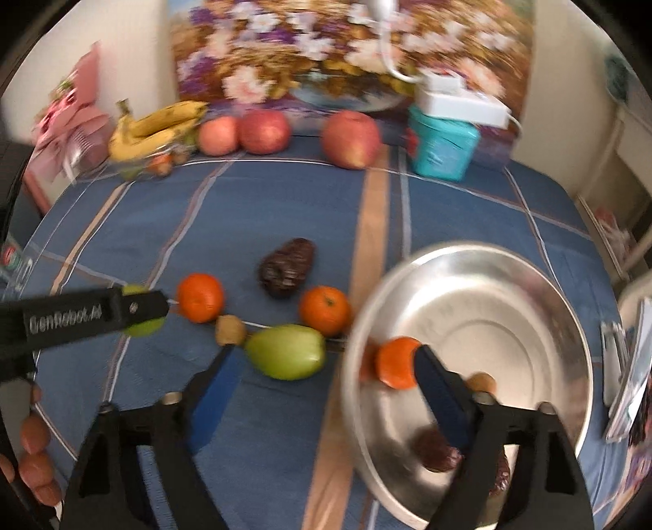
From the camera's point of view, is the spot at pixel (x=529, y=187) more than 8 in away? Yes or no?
yes
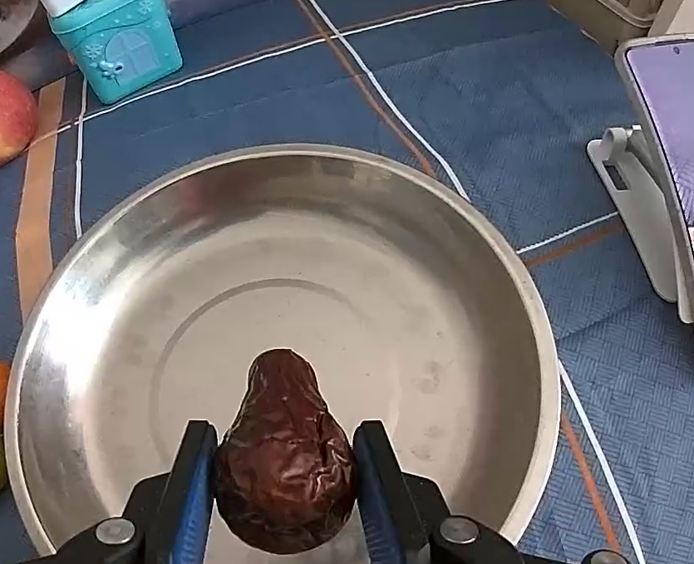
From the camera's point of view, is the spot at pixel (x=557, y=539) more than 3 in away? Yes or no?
yes
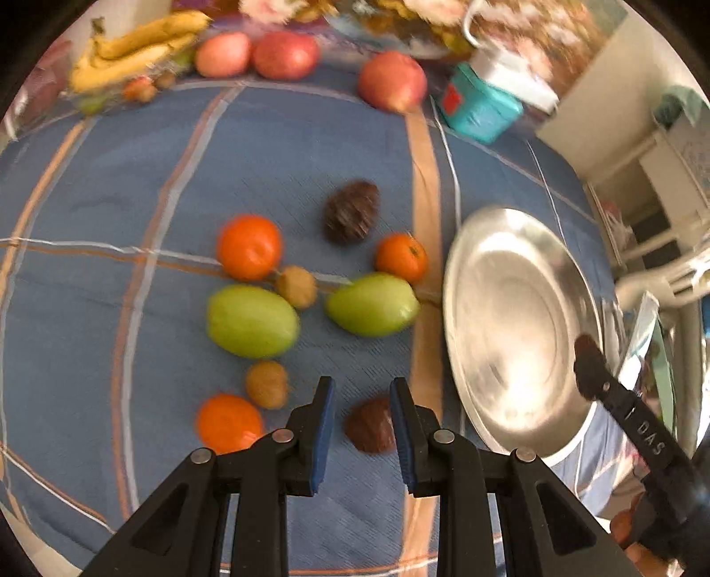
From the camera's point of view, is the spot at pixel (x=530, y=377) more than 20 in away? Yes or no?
no
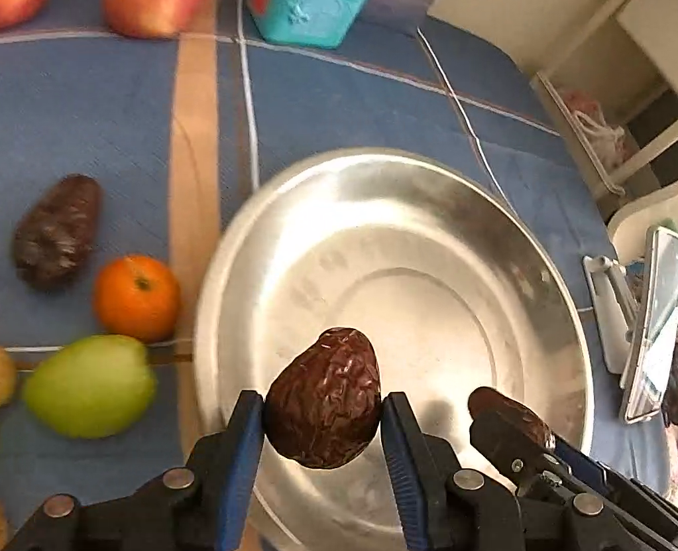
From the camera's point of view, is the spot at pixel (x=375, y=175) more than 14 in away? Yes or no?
no
